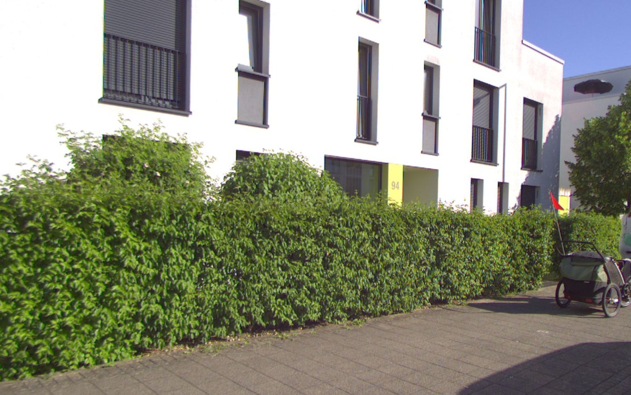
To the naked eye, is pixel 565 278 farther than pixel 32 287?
Yes

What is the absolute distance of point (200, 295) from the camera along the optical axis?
4945 millimetres

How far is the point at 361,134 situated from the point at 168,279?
7.71 meters

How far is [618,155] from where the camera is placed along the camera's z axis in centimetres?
1621

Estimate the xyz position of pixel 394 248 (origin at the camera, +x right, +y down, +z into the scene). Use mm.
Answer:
(1104, 677, 6750)

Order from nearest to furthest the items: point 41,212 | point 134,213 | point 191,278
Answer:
point 41,212
point 134,213
point 191,278

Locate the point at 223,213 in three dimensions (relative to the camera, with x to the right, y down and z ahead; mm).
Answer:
(-954, 165, 5161)

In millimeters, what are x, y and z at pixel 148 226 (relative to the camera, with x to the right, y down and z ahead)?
(-1544, 265, 4602)

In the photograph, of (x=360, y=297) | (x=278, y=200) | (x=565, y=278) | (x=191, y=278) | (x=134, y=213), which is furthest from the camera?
(x=565, y=278)

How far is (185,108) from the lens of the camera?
883 cm

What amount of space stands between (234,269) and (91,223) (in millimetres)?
1524

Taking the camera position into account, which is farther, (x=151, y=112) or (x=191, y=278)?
(x=151, y=112)

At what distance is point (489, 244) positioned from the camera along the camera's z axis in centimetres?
823

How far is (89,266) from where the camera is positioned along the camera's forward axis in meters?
4.32

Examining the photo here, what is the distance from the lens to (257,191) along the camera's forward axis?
6729 millimetres

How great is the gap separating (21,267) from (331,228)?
3270mm

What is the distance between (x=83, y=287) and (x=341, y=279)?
2.98 metres

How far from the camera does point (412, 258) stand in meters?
7.09

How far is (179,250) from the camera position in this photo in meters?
4.84

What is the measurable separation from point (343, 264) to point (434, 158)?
7.74 metres

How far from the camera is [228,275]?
205 inches

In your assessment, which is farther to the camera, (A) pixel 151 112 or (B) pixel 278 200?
(A) pixel 151 112

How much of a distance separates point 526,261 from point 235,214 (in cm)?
629
